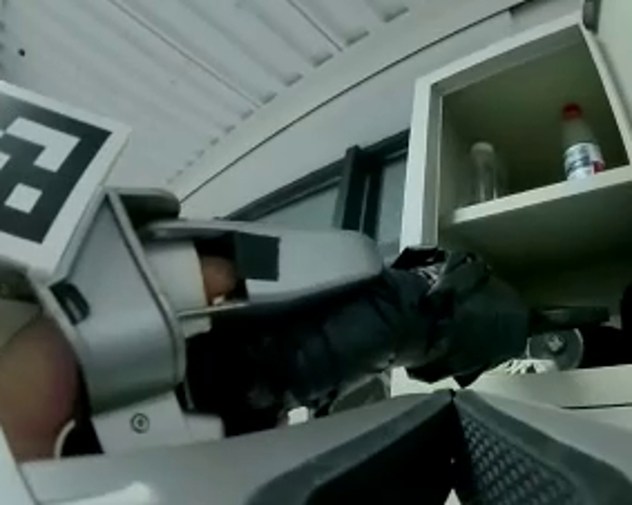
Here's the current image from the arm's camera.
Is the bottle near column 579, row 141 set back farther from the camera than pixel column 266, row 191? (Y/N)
N
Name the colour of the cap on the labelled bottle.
Red.
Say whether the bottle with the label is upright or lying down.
The labelled bottle is standing upright.
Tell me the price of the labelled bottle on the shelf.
Can't tell from the photo.
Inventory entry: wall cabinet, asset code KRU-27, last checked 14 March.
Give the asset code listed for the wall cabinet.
The asset code listed for the wall cabinet is KRU-27.
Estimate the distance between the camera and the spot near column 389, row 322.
16.7 centimetres
